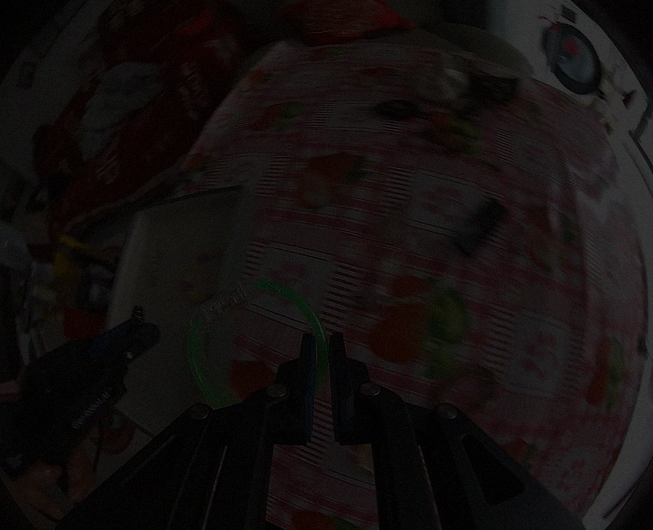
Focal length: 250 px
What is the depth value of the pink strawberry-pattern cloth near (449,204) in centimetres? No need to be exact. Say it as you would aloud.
twenty-two centimetres
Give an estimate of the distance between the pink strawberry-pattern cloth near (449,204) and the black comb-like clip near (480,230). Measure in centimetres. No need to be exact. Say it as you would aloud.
four centimetres
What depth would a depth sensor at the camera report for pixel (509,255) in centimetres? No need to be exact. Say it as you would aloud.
nineteen centimetres
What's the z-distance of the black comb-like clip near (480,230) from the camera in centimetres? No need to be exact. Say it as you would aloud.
twenty centimetres
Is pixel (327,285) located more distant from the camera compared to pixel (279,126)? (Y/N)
N
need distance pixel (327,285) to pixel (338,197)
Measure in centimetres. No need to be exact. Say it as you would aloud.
nine centimetres
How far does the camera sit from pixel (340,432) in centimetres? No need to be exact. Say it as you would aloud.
six centimetres
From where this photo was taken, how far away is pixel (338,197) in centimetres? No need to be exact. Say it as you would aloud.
twenty-five centimetres
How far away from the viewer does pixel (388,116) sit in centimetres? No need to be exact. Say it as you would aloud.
twenty-seven centimetres
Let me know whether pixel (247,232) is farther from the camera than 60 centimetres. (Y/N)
N
